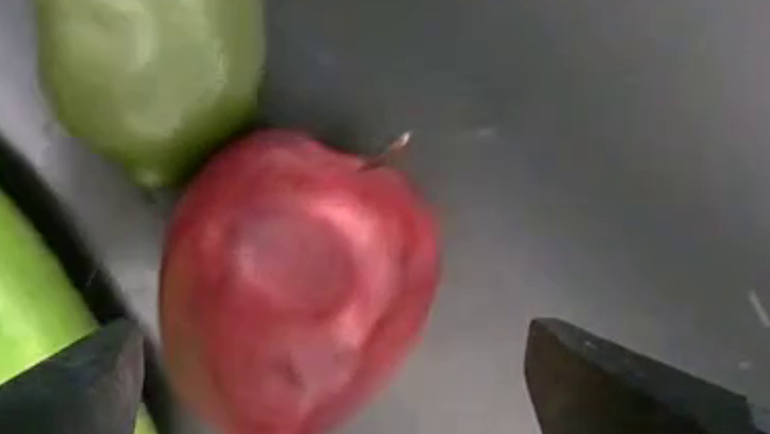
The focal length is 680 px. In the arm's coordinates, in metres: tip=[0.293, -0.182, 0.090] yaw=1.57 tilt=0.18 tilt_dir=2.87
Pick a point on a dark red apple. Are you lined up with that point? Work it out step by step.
Dark red apple: pixel (295, 283)
Going straight down, the gripper lands at: (326, 287)
Error right in the image ≈ -0.007 m
Error up in the image ≈ 0.001 m
Image right, in the arm's axes = (cos(yaw), sin(yaw)) = (cos(1.57), sin(1.57)) = (0.001, 1.000)
Image up, in the arm's axes = (-sin(yaw), cos(yaw)) = (-1.000, 0.001)
Move = error right × image right + error up × image up = -0.007 × (0.001, 1.000) + 0.001 × (-1.000, 0.001) = (-0.001, -0.007) m
New position = tip + move = (0.293, -0.182) + (-0.001, -0.007) = (0.292, -0.189) m
Distance to move = √((-0.001)² + (-0.007)²) = 0.007 m
Lined up (within 0.02 m)? 0.007 < 0.02, so yes
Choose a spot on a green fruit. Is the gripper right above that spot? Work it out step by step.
Green fruit: pixel (146, 7)
Going straight down, the gripper lands at: (326, 287)
Error right in the image ≈ -0.039 m
Error up in the image ≈ 0.061 m
Image right, in the arm's axes = (cos(yaw), sin(yaw)) = (cos(1.57), sin(1.57)) = (0.001, 1.000)
Image up, in the arm's axes = (-sin(yaw), cos(yaw)) = (-1.000, 0.001)
Move = error right × image right + error up × image up = -0.039 × (0.001, 1.000) + 0.061 × (-1.000, 0.001) = (-0.061, -0.039) m
New position = tip + move = (0.293, -0.182) + (-0.061, -0.039) = (0.232, -0.221) m
Distance to move = √((-0.061)² + (-0.039)²) = 0.072 m
Lined up (within 0.02 m)? 0.072 ≥ 0.02, so no
